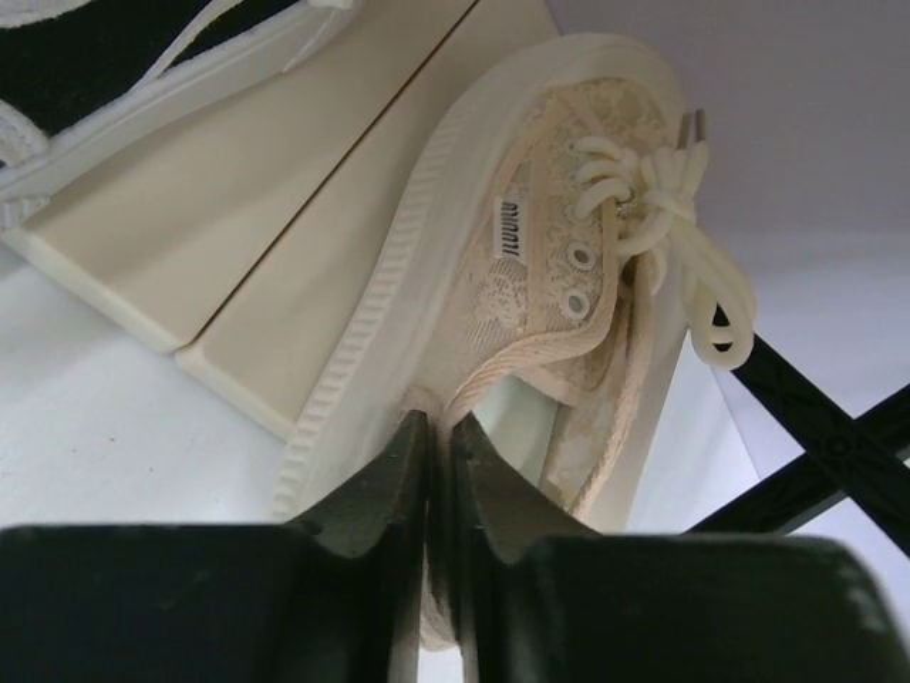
end effector approach distance the shoe at (x=100, y=71)	3 centimetres
end effector lateral offset to the shoe at (x=100, y=71)	6 centimetres to the left
